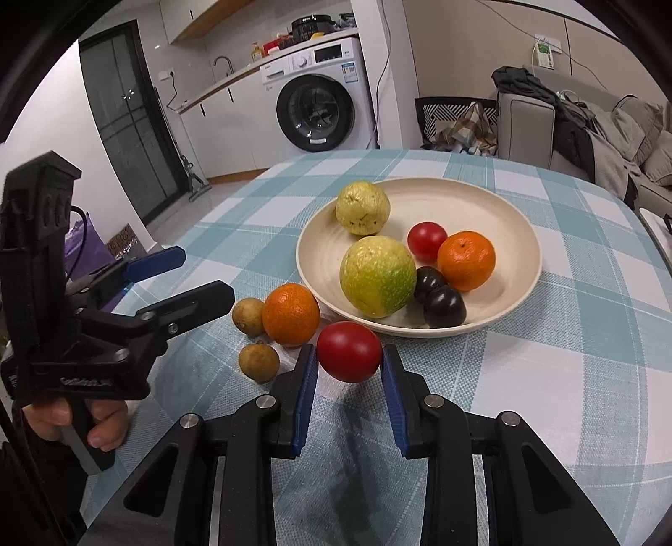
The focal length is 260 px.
(1) Shove the small brown fruit at (x=246, y=315) away from the red tomato at (x=348, y=349): does it go left or right in this picture?
Solution: left
(2) Suppose the lens faces north horizontally: is the plate at (x=458, y=205) more to the west or east of the image centre?
Solution: east
(3) Pulled directly away from the camera, would the small brown fruit at (x=246, y=315) lead the way ahead of the red tomato at (x=348, y=349)?
Solution: yes
(4) If the camera image is displayed rotated a half-turn, which side, left or right, would the red tomato at (x=348, y=349) be on relative to the orange at (x=465, y=260)?
Solution: right
(5) If the small brown fruit at (x=246, y=315) and the orange at (x=465, y=260) swapped places, on which side of the small brown fruit at (x=246, y=315) would the orange at (x=465, y=260) then be in the image, left or right?
Solution: left
